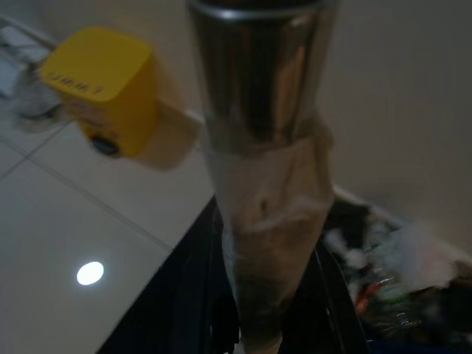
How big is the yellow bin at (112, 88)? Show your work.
Actual size ≈ 27.4 cm
Endpoints: (75, 117), (152, 58)
Size in pixels = √((152 - 75)² + (117 - 58)²) = 97 px
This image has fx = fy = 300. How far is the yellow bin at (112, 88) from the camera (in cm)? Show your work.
Depth = focal length · actual size / size in pixels = 300 · 27.4 / 97 = 84.7 cm
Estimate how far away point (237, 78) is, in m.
0.11
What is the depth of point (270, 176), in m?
0.07
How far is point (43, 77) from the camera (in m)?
0.77
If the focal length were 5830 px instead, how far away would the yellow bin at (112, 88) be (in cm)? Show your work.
Depth = focal length · actual size / size in pixels = 5830 · 27.4 / 97 = 1646.8 cm
